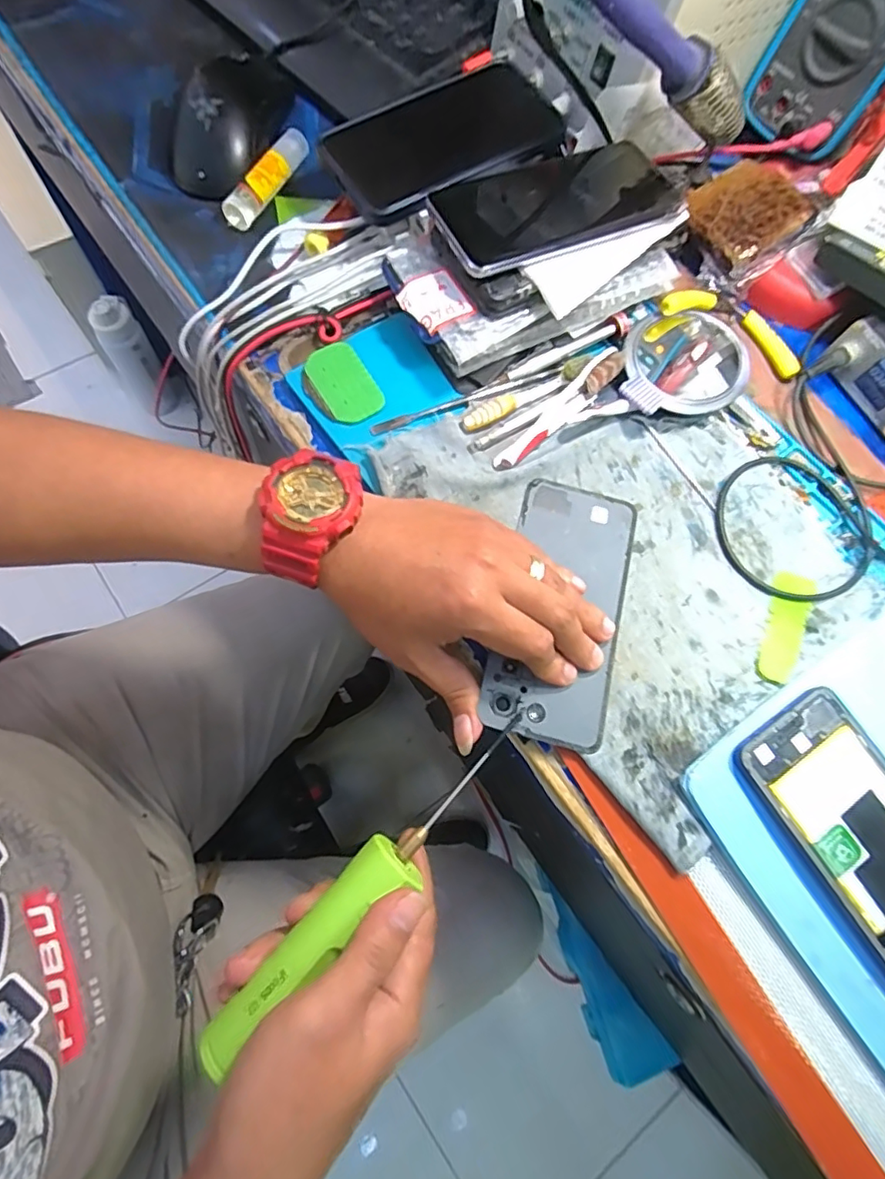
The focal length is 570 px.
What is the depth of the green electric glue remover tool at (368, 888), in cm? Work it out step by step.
Edges: (520, 720), (198, 1044)
Real span across the line of sight ≈ 22.4 cm
Span in the image = √((520 − 198)² + (1044 − 720)²) = 457 px
Depth = focal length × real span / span in the image = 570 × 22.4 / 457 = 27.9 cm
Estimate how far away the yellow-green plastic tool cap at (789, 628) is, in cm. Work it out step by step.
Edges: (797, 575), (773, 685)
Real span across the line of sight ≈ 6.7 cm
Span in the image = √((797 − 773)² + (685 − 575)²) = 113 px
Depth = focal length × real span / span in the image = 570 × 6.7 / 113 = 33.8 cm
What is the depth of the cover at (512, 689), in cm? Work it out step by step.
Edges: (577, 488), (536, 741)
Real span across the line of sight ≈ 15.1 cm
Span in the image = √((577 − 536)² + (741 − 488)²) = 256 px
Depth = focal length × real span / span in the image = 570 × 15.1 / 256 = 33.6 cm
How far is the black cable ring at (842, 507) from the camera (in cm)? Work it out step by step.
Edges: (714, 529), (871, 529)
Real span across the line of sight ≈ 9.8 cm
Span in the image = 871 − 714 = 157 px
Depth = focal length × real span / span in the image = 570 × 9.8 / 157 = 35.6 cm
